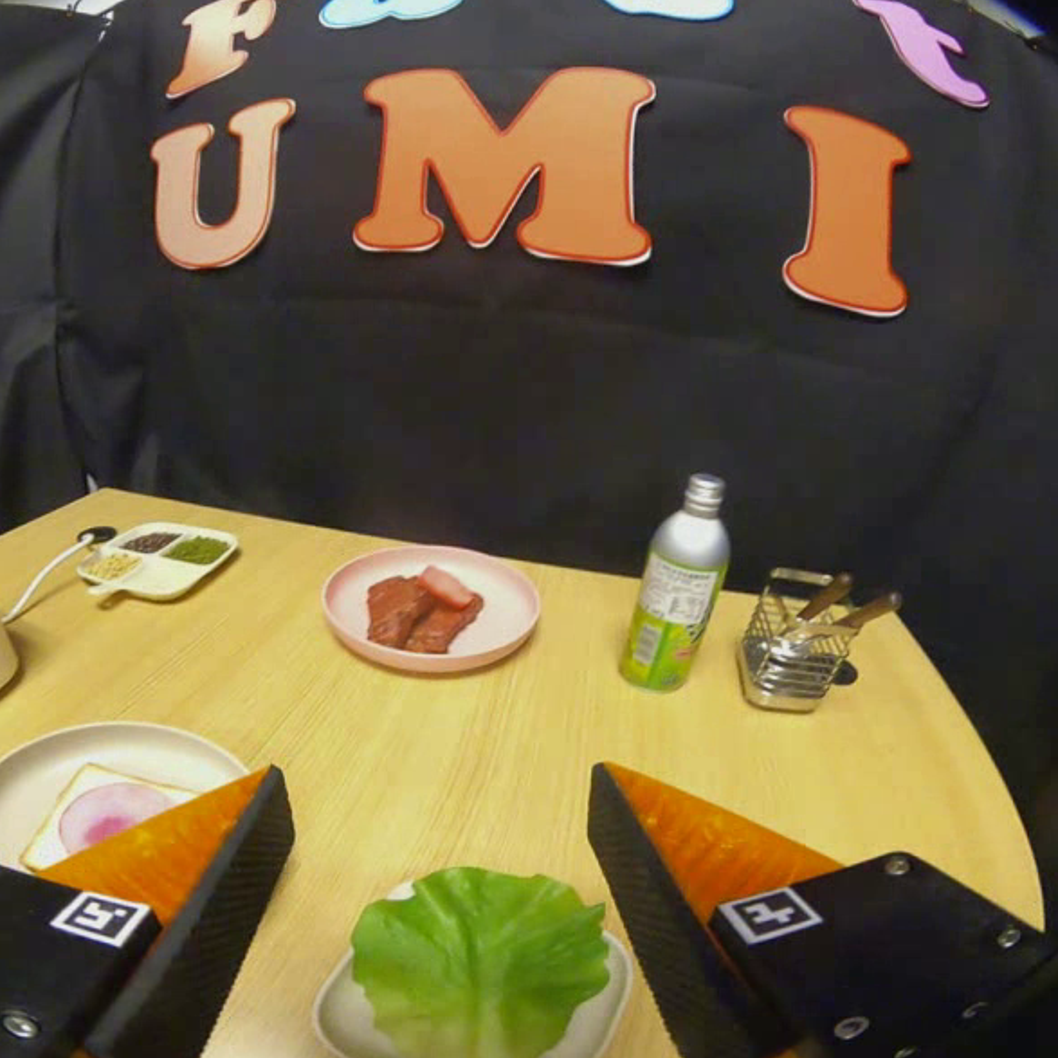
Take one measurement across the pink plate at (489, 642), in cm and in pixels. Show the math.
Real size ≈ 18.9 cm
Edge pixels: (325, 610), (539, 610)
Apparent size = 539 - 325 = 214 px
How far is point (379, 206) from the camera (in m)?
0.632
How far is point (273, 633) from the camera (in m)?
0.490
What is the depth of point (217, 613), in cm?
51.5
